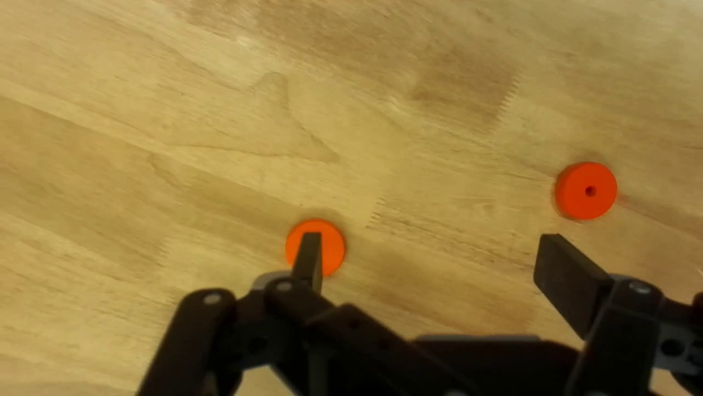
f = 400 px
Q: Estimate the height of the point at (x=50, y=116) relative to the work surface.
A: 0 mm
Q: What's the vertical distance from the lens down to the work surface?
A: 249 mm
